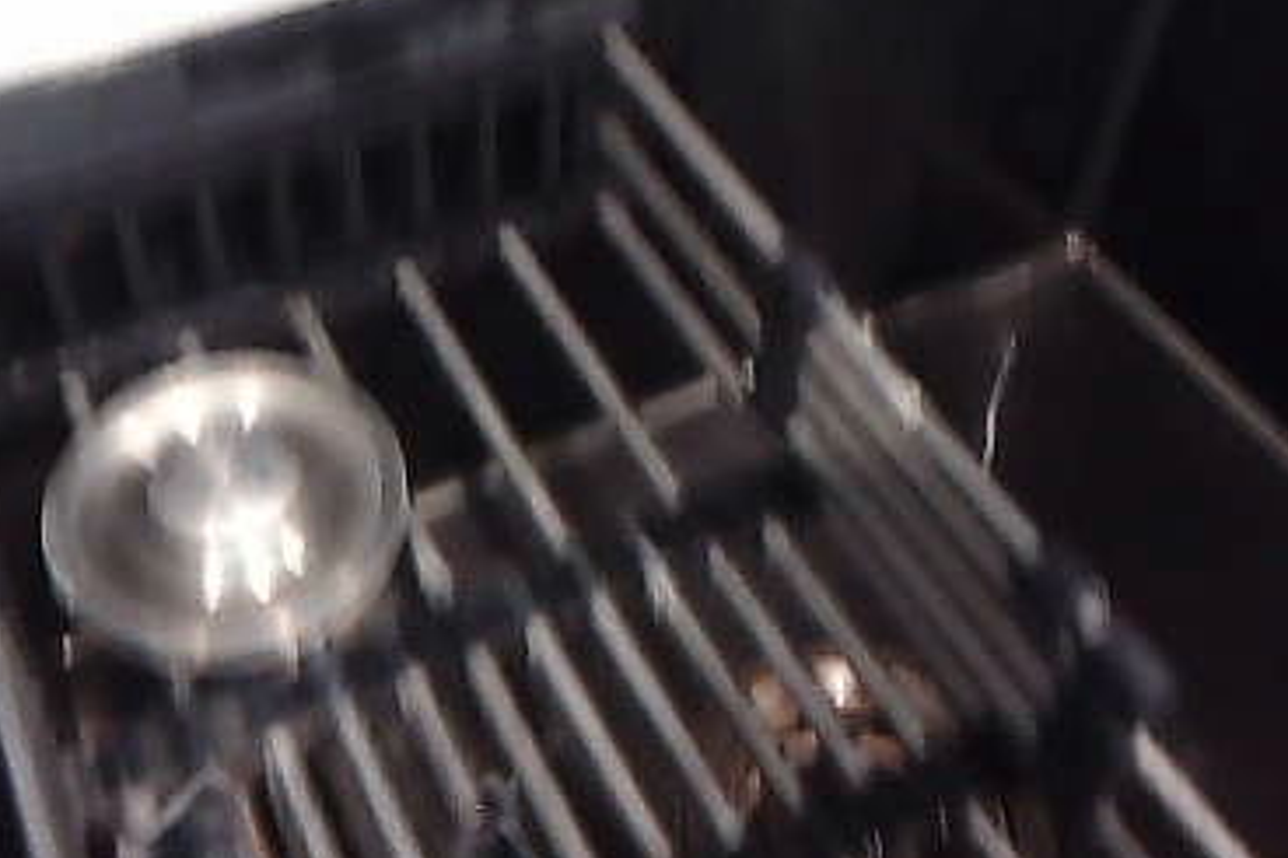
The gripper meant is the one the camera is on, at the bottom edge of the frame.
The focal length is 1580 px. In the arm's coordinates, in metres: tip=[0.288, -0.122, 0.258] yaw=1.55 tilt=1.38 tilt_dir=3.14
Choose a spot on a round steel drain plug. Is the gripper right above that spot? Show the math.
Round steel drain plug: pixel (222, 502)
Spot straight below the gripper: below the image
Error right in the image ≈ -0.073 m
Error up in the image ≈ 0.195 m
Image right, in the arm's axes = (cos(yaw), sin(yaw)) = (cos(1.55), sin(1.55)) = (0.021, 1.000)
Image up, in the arm's axes = (-sin(yaw), cos(yaw)) = (-1.000, 0.021)
Move = error right × image right + error up × image up = -0.073 × (0.021, 1.000) + 0.195 × (-1.000, 0.021) = (-0.197, -0.069) m
New position = tip + move = (0.288, -0.122) + (-0.197, -0.069) = (0.091, -0.191) m
Distance to move = √((-0.197)² + (-0.069)²) = 0.209 m
Lined up (within 0.02 m)? 0.209 ≥ 0.02, so no
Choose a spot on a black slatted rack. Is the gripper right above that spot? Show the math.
Black slatted rack: pixel (687, 527)
Spot straight below the gripper: below the image
Error right in the image ≈ 0.037 m
Error up in the image ≈ 0.202 m
Image right, in the arm's axes = (cos(yaw), sin(yaw)) = (cos(1.55), sin(1.55)) = (0.021, 1.000)
Image up, in the arm's axes = (-sin(yaw), cos(yaw)) = (-1.000, 0.021)
Move = error right × image right + error up × image up = 0.037 × (0.021, 1.000) + 0.202 × (-1.000, 0.021) = (-0.201, 0.041) m
New position = tip + move = (0.288, -0.122) + (-0.201, 0.041) = (0.087, -0.081) m
Distance to move = √((-0.201)² + 0.041²) = 0.205 m
Lined up (within 0.02 m)? 0.205 ≥ 0.02, so no
